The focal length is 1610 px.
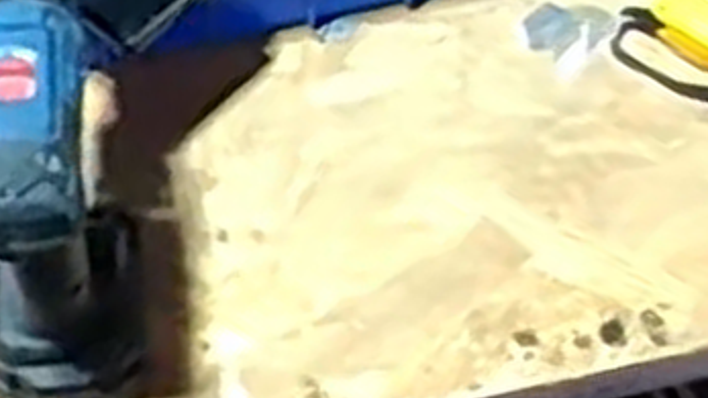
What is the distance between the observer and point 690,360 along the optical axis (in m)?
0.778

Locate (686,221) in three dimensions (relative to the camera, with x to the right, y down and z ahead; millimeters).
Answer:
(164, 11, 803)

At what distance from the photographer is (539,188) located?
808mm

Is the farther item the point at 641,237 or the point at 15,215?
the point at 641,237

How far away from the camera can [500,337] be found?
770mm

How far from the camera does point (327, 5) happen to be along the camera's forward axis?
834 mm

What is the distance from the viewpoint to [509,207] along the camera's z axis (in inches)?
31.62

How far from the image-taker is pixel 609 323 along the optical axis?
2.544ft

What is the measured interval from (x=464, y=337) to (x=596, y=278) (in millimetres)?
74

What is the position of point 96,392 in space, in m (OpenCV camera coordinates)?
(-0.116, 0.088, 0.729)

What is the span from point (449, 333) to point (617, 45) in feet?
0.618

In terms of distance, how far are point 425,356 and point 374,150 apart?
0.378 ft

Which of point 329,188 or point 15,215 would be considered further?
point 329,188

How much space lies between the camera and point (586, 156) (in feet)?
2.679

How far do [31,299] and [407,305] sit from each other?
0.190 metres

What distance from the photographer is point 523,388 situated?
76.1cm

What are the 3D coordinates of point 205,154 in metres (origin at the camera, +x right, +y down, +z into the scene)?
(-0.075, -0.022, 0.806)

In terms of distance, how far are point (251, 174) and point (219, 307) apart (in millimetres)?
74

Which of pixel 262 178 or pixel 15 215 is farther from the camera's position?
pixel 262 178

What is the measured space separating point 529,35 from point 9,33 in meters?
0.348

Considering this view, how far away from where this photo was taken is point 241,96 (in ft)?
2.698
